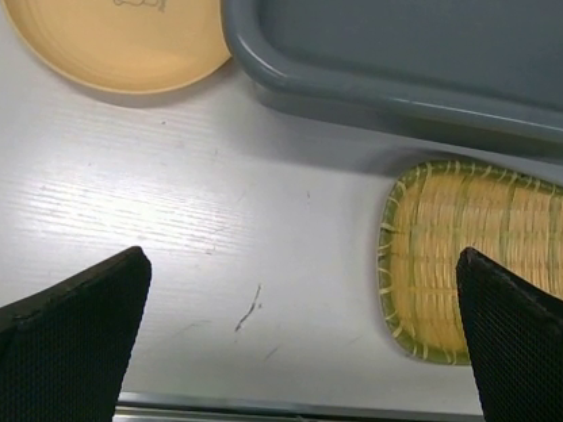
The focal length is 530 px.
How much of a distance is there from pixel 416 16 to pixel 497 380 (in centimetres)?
43.5

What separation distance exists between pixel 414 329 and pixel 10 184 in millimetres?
330

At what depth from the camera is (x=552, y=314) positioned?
91 mm

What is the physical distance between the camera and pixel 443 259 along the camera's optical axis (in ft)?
1.480

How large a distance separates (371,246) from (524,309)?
356 mm

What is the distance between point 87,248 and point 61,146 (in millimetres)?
81

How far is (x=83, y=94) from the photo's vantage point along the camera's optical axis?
0.425 metres

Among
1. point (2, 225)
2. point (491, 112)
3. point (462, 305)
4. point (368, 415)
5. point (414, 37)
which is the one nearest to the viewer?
point (462, 305)

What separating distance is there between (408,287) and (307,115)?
16.3 cm

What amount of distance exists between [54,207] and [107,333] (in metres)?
0.320

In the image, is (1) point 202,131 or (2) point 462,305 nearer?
(2) point 462,305

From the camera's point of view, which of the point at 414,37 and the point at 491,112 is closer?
the point at 491,112

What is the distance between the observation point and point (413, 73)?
471 mm

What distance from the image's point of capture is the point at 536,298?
0.329 ft

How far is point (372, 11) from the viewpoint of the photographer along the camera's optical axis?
1.549ft

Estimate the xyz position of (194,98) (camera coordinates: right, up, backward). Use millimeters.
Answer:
(-71, 93, -438)

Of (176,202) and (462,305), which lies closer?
(462,305)

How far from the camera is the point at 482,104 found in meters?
0.323

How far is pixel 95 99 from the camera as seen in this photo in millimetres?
426

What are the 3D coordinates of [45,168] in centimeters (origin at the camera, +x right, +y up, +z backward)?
(-17.9, 3.3, -41.5)

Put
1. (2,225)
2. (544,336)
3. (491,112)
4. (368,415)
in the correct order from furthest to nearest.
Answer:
(368,415), (2,225), (491,112), (544,336)

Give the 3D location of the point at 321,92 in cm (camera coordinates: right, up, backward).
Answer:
(2.4, 6.9, -30.8)

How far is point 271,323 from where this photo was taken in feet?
1.409
